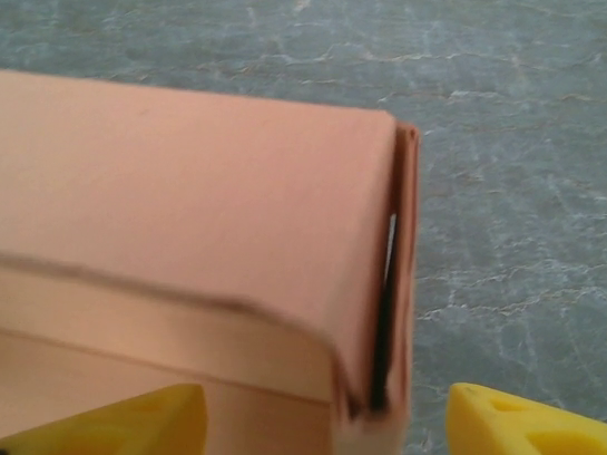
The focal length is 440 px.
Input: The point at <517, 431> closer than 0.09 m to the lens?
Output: yes
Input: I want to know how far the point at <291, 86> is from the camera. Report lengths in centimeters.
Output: Relative to the camera, the point at <291, 86> sits at a depth of 29.6 cm.
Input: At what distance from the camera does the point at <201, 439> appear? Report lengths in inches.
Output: In camera coordinates, the point at <201, 439> has a depth of 3.6 in.
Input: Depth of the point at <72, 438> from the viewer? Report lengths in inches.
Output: The point at <72, 438> is at a depth of 2.8 in.
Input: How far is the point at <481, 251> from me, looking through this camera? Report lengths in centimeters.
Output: Along the camera's viewing axis, the point at <481, 251> is 24.1 cm out.
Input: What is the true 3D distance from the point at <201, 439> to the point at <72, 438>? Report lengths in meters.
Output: Straight-line distance, the point at <201, 439> to the point at <72, 438>: 0.028 m.
